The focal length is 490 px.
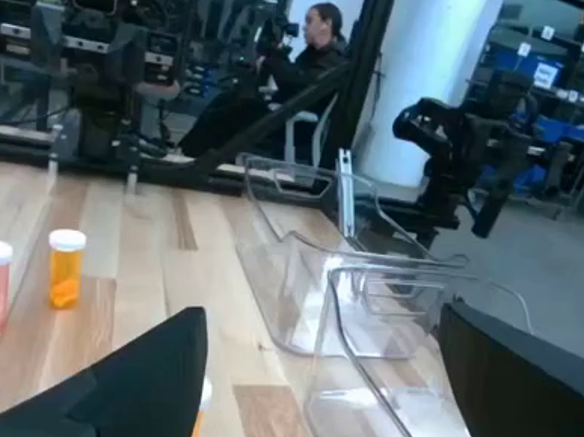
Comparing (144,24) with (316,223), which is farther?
(316,223)

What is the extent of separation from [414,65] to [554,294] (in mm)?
2013

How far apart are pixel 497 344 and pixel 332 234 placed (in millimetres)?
654

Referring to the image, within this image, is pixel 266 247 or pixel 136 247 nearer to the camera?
pixel 136 247

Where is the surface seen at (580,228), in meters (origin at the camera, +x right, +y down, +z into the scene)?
(2.662, 0.095, 4.584)

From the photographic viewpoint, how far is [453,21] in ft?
12.337

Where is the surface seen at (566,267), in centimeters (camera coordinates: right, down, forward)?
(187.5, 33.9, 337.5)

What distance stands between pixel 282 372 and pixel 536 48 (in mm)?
4650

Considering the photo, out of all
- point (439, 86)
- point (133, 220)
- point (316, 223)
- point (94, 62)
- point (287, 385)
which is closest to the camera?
point (287, 385)

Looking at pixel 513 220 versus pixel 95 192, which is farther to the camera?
pixel 513 220

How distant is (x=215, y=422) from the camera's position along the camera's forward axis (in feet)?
1.048

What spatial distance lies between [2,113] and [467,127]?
6.396 feet

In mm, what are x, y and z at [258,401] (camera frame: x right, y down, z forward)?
(-25, 134, 350)

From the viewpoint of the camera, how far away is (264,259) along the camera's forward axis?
0.584 m

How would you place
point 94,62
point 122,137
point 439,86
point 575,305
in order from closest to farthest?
point 94,62
point 122,137
point 575,305
point 439,86

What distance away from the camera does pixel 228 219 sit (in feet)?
2.222

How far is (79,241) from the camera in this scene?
0.377 meters

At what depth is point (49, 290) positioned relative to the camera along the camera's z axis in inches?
16.17

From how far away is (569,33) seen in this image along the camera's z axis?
4.234m

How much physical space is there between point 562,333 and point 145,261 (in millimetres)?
2407

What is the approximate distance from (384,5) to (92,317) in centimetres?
61.9

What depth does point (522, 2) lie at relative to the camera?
163.97 inches

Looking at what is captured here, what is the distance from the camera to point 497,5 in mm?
3934
